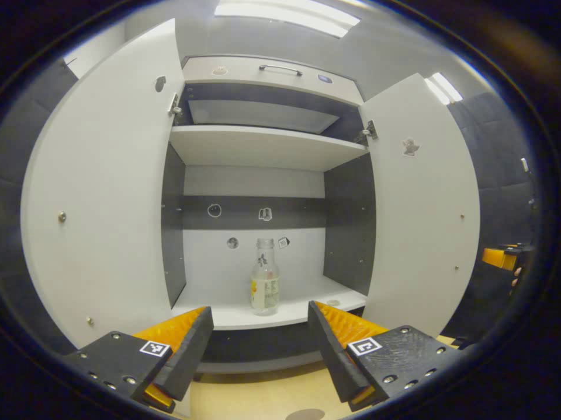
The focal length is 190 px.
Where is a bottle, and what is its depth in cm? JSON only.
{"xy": [265, 277], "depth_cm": 37.9}
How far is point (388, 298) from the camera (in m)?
0.31
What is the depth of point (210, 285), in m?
0.58
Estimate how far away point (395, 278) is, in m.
0.31
